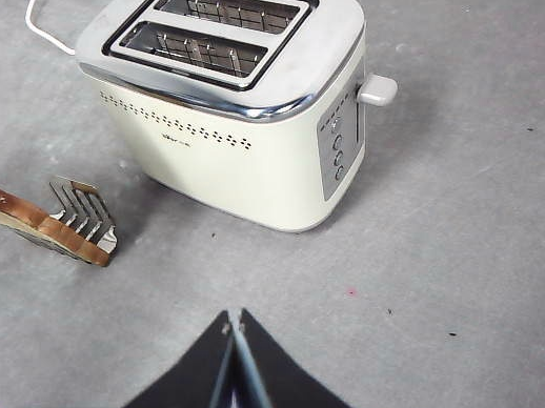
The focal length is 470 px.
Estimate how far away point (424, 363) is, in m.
0.39
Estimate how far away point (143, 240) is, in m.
0.52
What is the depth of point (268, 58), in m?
0.36
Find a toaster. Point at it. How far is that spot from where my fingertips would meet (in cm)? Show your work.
Where the fingertips would meet: at (238, 344), depth ≈ 12.3 cm
Toaster: at (226, 138), depth ≈ 37.6 cm
Forward = object depth − fingertip depth = 37.6 − 12.3 = 25.3 cm
Right of the fingertips ≈ -0.7 cm
Down from the fingertips ≈ -10.3 cm
Straight-line distance = √(forward² + right² + down²) = √(25.3² + (-0.7)² + (-10.3)²) = 27.3 cm
